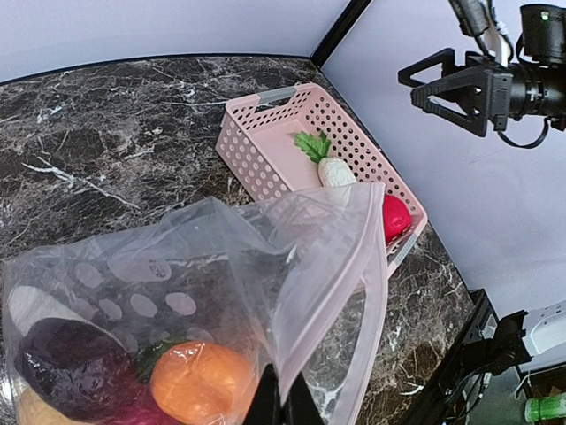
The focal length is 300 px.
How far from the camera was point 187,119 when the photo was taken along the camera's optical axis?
431mm

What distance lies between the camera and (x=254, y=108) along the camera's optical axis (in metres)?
0.409

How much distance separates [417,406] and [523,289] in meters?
0.393

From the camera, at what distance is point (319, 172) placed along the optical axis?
0.475 metres

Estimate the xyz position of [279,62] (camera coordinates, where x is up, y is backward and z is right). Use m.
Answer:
(0.340, -0.628, 0.010)

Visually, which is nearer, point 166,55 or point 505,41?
point 505,41

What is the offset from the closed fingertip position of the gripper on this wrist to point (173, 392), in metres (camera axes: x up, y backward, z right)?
(-0.076, -0.094, -0.077)

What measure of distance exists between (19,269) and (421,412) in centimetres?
56.9

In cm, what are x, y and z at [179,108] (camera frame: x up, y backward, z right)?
(16.2, -43.4, -14.7)

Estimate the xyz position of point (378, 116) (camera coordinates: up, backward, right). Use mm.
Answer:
(240, -695, 253)

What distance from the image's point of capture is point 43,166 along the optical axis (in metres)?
0.296

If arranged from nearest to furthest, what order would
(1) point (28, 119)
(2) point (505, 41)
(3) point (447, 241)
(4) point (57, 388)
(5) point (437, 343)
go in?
(4) point (57, 388)
(2) point (505, 41)
(1) point (28, 119)
(5) point (437, 343)
(3) point (447, 241)

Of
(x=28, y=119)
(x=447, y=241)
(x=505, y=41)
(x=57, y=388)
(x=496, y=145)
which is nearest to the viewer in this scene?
(x=57, y=388)

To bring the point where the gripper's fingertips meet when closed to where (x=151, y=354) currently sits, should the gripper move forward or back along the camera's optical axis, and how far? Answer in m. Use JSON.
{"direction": "forward", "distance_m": 0.135}

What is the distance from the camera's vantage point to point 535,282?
488 mm

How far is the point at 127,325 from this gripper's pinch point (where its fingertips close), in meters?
0.204

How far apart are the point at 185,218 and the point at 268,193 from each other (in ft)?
0.359

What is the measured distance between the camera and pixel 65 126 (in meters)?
0.331

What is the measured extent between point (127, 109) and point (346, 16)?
0.568 metres

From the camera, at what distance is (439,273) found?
0.533 meters

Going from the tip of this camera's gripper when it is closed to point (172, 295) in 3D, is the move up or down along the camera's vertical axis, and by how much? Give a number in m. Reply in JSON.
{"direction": "down", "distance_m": 0.021}

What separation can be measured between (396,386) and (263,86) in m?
0.568

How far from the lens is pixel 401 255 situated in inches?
14.68

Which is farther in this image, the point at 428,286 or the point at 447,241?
the point at 447,241

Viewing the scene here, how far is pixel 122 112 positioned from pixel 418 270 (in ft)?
1.821

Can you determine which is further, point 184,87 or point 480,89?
point 184,87

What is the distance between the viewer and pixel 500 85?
0.677 feet
